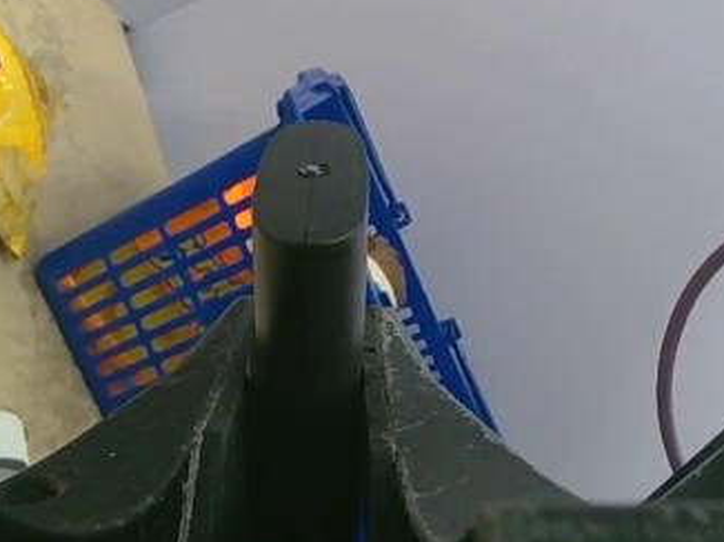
depth reading for the surface at (576,87) = 32.9 in
the surface at (334,261) distance from viewpoint = 3.9 in
viewer distance to the surface at (212,385) = 4.3 in
the surface at (578,438) depth (from camera) = 31.9 in
camera range to the surface at (529,345) = 32.6 in
camera depth of the surface at (709,187) = 31.4 in
the surface at (580,274) z distance from camera = 32.3 in
